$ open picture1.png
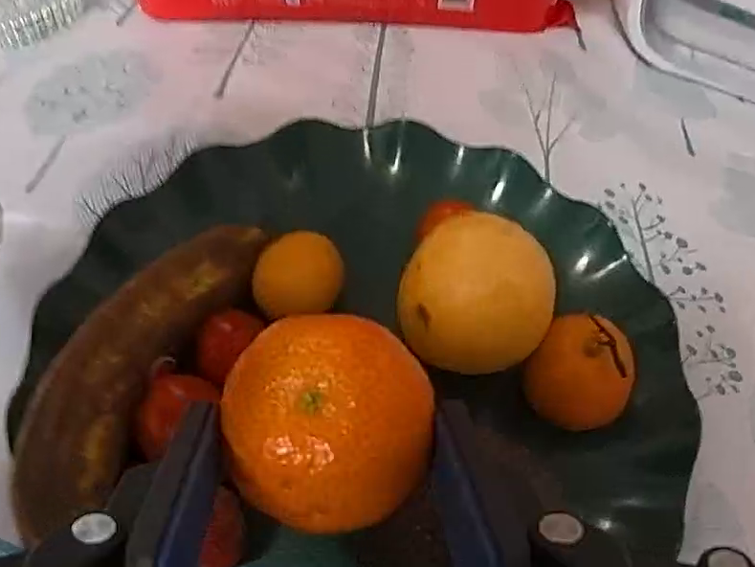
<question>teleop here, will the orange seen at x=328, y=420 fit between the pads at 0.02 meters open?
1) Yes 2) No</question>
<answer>2)</answer>
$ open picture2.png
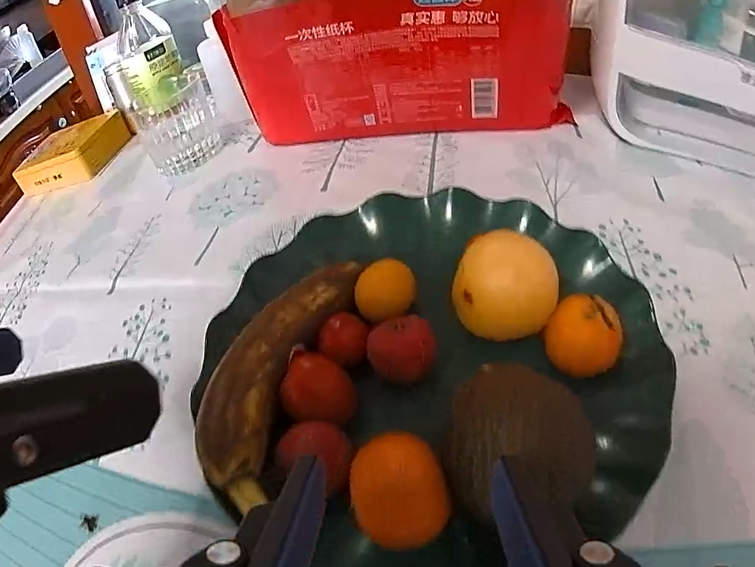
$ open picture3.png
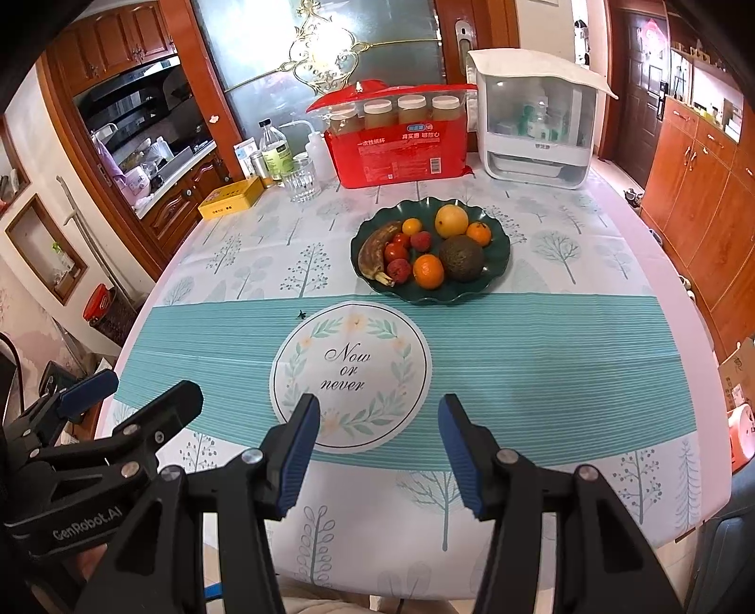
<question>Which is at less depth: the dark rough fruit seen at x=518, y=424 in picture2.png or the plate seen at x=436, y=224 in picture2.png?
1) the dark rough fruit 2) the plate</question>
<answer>1)</answer>
